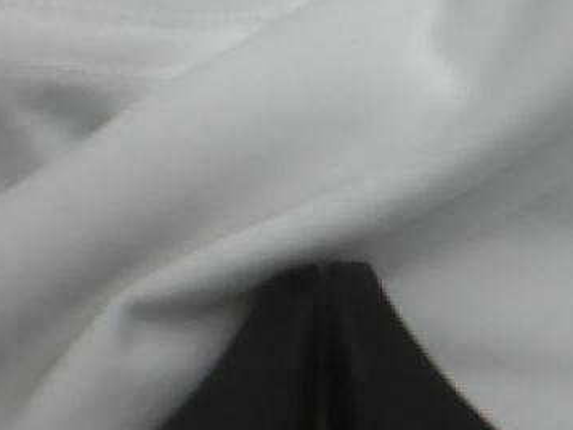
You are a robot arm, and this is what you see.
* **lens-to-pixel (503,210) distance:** 5.0 in
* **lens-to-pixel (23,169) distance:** 4.8 in
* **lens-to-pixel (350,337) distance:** 3.8 in
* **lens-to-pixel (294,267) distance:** 4.5 in
